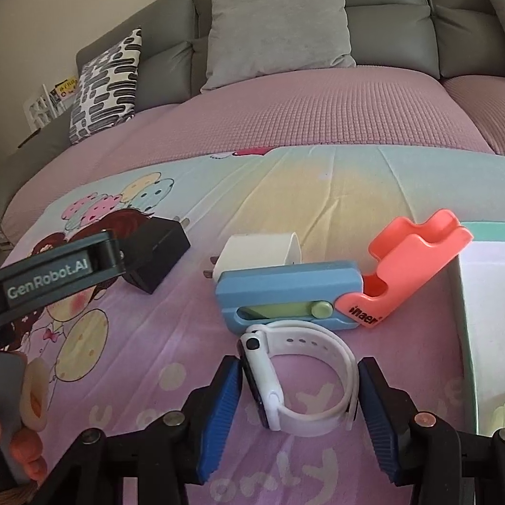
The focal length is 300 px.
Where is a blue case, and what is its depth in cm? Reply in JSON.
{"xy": [323, 281], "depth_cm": 13.0}
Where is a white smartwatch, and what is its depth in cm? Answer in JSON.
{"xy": [262, 342], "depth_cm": 11.8}
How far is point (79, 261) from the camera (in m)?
0.092
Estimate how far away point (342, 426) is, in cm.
12.0
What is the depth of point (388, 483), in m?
0.099
